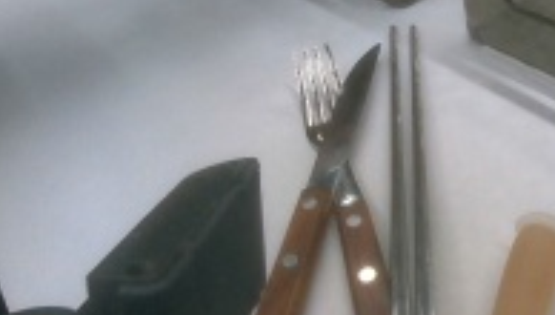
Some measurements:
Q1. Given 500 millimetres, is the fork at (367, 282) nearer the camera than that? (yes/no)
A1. yes

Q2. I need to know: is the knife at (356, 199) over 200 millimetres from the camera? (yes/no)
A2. yes

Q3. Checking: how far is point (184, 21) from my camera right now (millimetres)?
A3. roughly 418 millimetres

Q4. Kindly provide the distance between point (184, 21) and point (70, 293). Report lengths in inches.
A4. roughly 8.2 inches

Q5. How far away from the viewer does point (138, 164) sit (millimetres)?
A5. roughly 319 millimetres

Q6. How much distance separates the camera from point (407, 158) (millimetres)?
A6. roughly 267 millimetres

